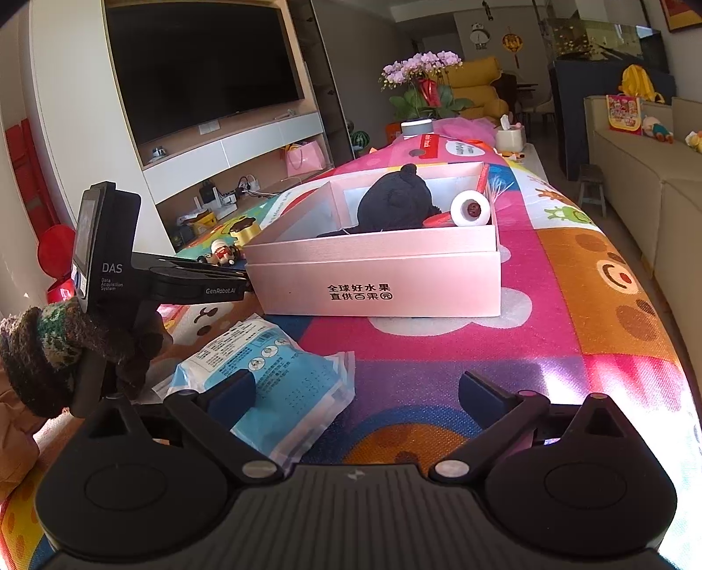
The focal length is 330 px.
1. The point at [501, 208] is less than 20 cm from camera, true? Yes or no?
no
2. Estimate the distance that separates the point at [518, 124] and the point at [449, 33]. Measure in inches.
roughly 204.5 in
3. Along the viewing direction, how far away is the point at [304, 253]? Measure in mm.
roughly 238 mm
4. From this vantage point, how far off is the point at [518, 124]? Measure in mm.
roughly 1162 mm
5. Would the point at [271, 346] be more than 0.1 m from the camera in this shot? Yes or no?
yes
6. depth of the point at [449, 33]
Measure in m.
roughly 4.330 m
